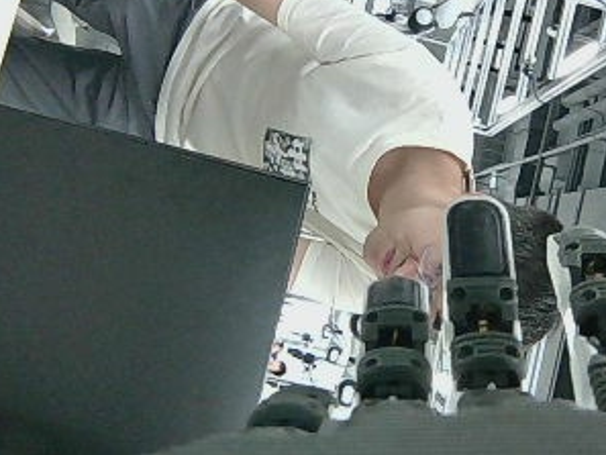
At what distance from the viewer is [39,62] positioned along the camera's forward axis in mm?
1529

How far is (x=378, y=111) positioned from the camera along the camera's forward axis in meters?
1.281

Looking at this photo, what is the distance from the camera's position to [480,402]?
0.707 feet

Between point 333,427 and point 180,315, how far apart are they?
1.729 ft

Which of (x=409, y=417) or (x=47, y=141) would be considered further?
(x=47, y=141)

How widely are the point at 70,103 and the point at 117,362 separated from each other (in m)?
0.947

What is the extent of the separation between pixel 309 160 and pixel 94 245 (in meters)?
0.740

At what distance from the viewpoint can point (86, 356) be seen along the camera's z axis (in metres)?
0.661

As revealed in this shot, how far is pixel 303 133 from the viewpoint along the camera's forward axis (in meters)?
1.353

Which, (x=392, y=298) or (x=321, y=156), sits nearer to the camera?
(x=392, y=298)

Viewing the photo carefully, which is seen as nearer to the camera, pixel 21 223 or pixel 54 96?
pixel 21 223

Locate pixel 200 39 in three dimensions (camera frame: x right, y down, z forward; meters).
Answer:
(-0.154, -0.286, 1.458)

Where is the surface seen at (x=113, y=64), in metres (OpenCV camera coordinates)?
(-0.298, -0.259, 1.533)

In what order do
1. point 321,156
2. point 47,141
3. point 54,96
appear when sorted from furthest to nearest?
point 54,96, point 321,156, point 47,141

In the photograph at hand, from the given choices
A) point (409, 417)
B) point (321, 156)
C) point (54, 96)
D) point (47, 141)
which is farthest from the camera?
point (54, 96)

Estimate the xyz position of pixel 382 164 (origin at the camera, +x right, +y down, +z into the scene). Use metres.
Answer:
(0.107, -0.085, 1.266)

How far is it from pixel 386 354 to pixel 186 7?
4.331ft

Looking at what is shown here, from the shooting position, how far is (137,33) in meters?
1.459

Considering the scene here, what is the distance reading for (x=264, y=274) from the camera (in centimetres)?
63.0

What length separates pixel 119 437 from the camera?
680 millimetres

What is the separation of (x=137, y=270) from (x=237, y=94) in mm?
829

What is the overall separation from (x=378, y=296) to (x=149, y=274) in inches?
16.67

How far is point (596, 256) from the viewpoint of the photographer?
21.0 cm
